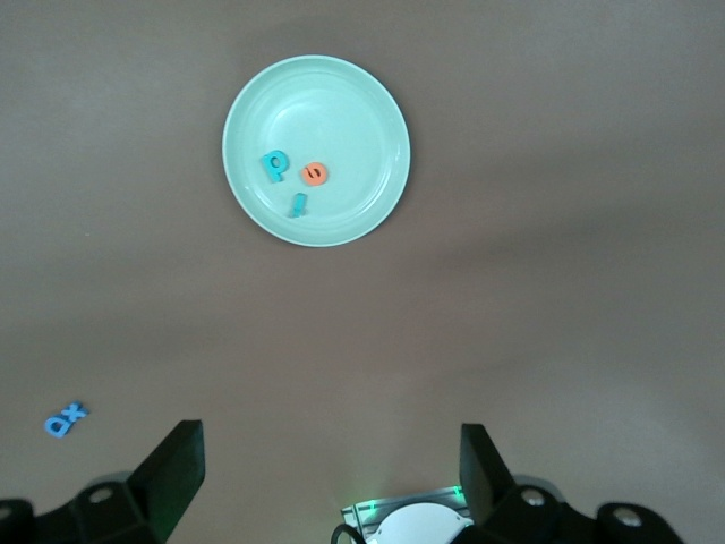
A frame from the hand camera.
The green plate — how wide is it in reality? Report lengths in centimetres. 19.8
